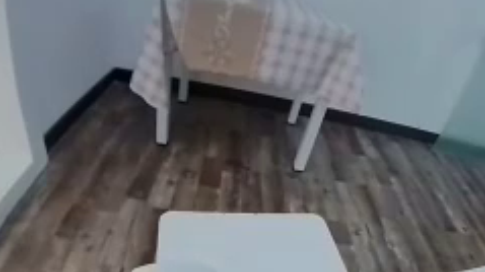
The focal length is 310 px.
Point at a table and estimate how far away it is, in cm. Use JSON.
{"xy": [246, 31], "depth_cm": 114.4}
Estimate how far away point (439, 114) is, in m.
2.126
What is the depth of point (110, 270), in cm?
90.9
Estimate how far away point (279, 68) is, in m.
1.230
